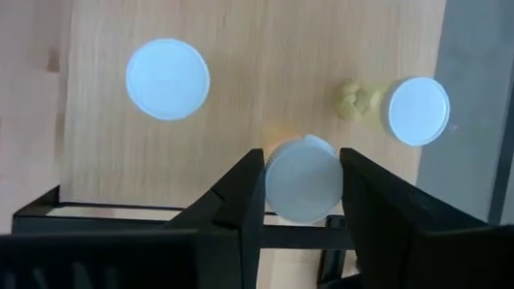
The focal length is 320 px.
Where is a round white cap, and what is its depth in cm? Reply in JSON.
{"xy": [418, 113], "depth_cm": 12.0}
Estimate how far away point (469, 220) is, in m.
0.061
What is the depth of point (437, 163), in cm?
115.3
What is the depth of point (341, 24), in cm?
17.4
